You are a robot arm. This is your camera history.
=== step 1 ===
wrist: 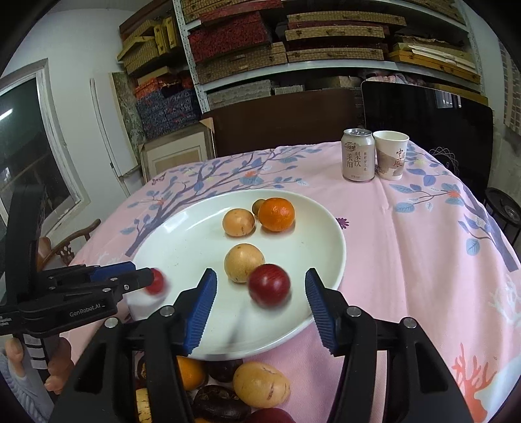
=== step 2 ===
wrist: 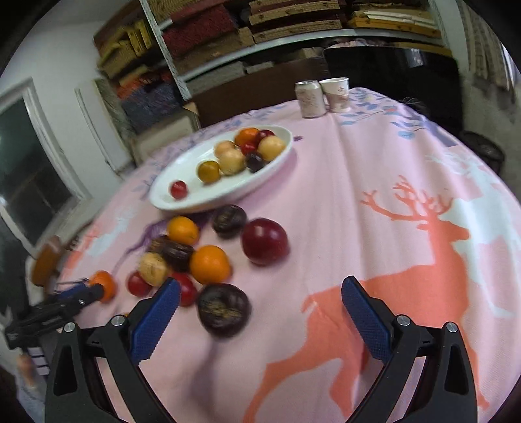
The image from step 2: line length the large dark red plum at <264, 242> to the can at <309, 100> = 39.4 cm
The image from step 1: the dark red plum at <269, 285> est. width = 3.7 cm
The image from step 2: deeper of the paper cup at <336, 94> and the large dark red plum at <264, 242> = the paper cup
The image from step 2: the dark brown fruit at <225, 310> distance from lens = 13.7 cm
